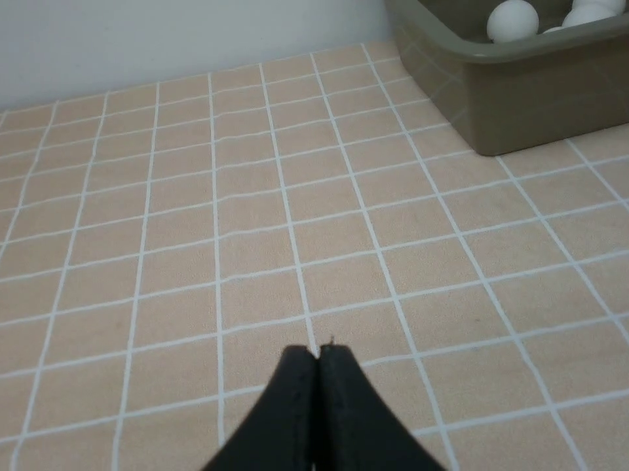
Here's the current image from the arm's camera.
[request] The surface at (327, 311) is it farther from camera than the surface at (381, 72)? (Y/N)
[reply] N
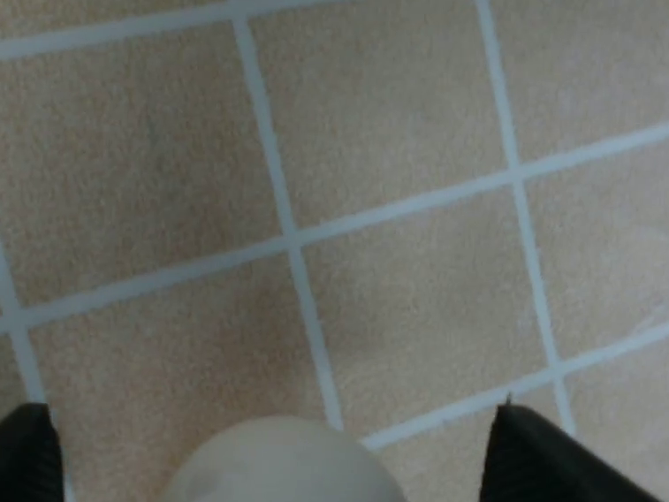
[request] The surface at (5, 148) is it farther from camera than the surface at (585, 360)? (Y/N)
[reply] N
